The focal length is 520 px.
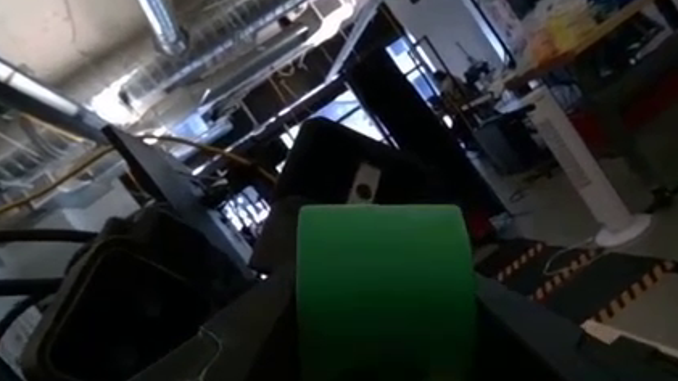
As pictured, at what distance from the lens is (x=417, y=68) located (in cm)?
524.8

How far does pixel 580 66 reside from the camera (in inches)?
114.47

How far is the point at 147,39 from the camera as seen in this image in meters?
4.418

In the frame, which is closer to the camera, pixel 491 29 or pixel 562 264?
pixel 562 264

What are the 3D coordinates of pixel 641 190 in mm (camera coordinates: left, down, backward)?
(-1742, 1, -3036)

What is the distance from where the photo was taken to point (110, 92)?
14.020 feet

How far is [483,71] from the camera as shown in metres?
5.107

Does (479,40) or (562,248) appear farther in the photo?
(479,40)

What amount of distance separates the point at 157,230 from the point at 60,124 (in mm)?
3420

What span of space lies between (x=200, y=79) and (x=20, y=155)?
171.8cm

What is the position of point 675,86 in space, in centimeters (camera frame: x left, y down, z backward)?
(-188.6, -58.6, -296.2)

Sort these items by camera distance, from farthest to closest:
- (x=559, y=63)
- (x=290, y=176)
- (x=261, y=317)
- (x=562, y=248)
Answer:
(x=562, y=248)
(x=559, y=63)
(x=290, y=176)
(x=261, y=317)

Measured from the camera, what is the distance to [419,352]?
9.0cm

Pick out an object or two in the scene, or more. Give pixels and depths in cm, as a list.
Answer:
- block (385, 299): 8.9 cm

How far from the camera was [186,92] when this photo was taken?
5.001 metres

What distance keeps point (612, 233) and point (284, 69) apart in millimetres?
3678

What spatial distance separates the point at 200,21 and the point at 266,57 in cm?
88.0

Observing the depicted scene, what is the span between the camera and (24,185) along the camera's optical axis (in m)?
4.283
